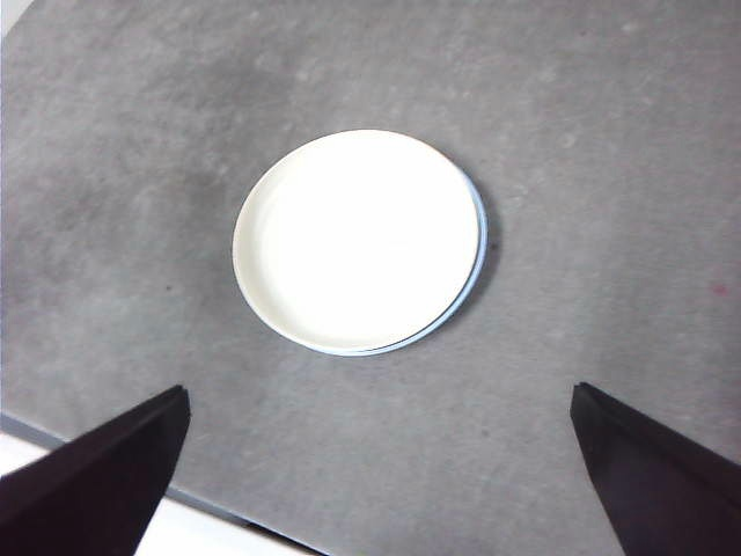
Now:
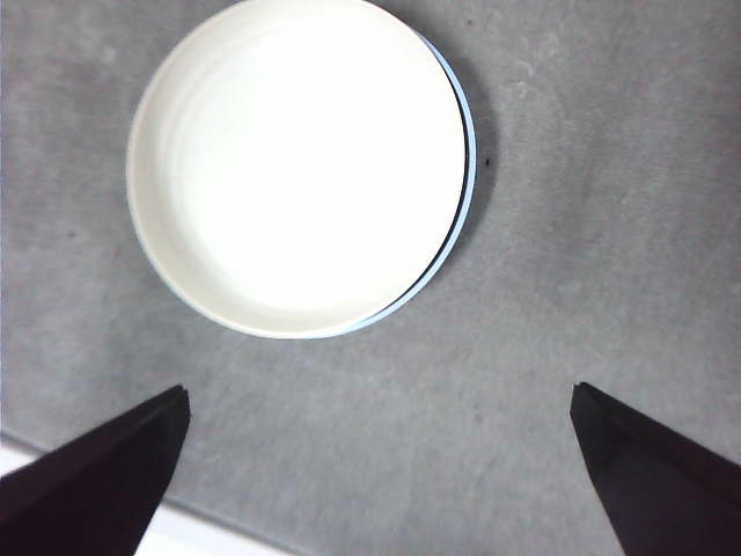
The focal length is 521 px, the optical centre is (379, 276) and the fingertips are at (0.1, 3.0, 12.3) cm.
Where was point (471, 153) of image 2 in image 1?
[482, 236]
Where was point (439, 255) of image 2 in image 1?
[456, 300]
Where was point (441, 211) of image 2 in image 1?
[459, 268]
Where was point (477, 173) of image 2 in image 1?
[485, 253]
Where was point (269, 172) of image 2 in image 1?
[332, 244]
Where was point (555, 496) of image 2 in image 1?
[548, 499]
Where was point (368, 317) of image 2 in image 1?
[399, 341]
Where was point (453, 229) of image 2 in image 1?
[467, 283]
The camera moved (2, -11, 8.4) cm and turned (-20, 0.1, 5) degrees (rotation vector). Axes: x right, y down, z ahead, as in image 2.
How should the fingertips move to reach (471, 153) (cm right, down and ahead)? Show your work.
In image 1: (482, 236)
Lens distortion: small
Without the rotation = (482, 236) rotated by (20, -0.1, -5) degrees = (478, 30)
Shift in y = 30 − 153 = -123 px
Pixels from centre = 30 − 276 = -246 px
Depth = (focal length × move down − pixels from centre × move ahead) ÷ shift = (521 × (-11) − (-246) × 8.4) ÷ (-123) = (-5731 − (-2066.4)) ÷ (-123) = -3664.6 ÷ (-123) = 29.8 cm
Right of the camera = (x − centre x) × depth ÷ focal length = (471 − 379) × 29.8 ÷ 521 = 5.3 cm
Down from the camera = (y − centre y) × depth ÷ focal length = (153 − 276) × 29.8 ÷ 521 = -7.0 cm
From the fingertips = (right, down, depth) − fingertips = (5.3, -7.0, 29.8) − (0.1, 3.0, 12.3) = (5.2, -10.0, 17.5) cm
If I closed now, would that point be between the fingertips? no
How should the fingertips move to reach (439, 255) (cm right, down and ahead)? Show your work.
In image 1: (456, 300)
Lens distortion: small
Without the rotation = (456, 300) rotated by (20, -0.1, -5) degrees = (452, 106)
Shift in y = 106 − 255 = -149 px
Pixels from centre = 106 − 276 = -170 px
Depth = (focal length × move down − pixels from centre × move ahead) ÷ shift = (521 × (-11) − (-170) × 8.4) ÷ (-149) = (-5731 − (-1428)) ÷ (-149) = -4303 ÷ (-149) = 28.9 cm
Right of the camera = (x − centre x) × depth ÷ focal length = (439 − 379) × 28.9 ÷ 521 = 3.3 cm
Down from the camera = (y − centre y) × depth ÷ focal length = (255 − 276) × 28.9 ÷ 521 = -1.2 cm
From the fingertips = (right, down, depth) − fingertips = (3.3, -1.2, 28.9) − (0.1, 3.0, 12.3) = (3.2, -4.2, 16.6) cm
If I closed now, would that point be between the fingertips? no
